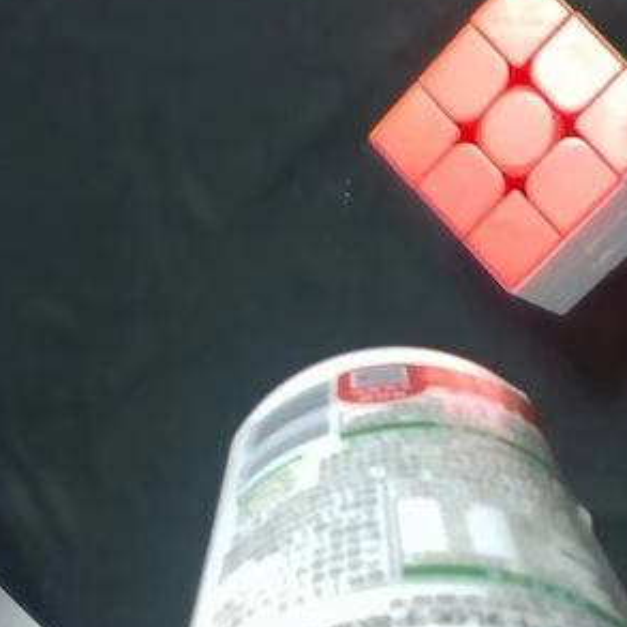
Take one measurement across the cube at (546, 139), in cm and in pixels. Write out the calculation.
Physical size: about 5.5 cm
Endpoints: (454, 232), (623, 63)
Size in the image = sqrt((623 - 454)^2 + (232 - 63)^2) = 239 px
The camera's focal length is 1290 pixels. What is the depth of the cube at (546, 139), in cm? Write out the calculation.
Depth = focal length * physical size / size in the image = 1290 * 5.5 / 239 = 29.7 cm
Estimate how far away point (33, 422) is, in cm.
43.5
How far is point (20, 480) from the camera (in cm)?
43.7
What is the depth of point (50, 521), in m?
0.433
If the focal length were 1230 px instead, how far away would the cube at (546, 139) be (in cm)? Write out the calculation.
Depth = focal length * physical size / size in the image = 1230 * 5.5 / 239 = 28.3 cm
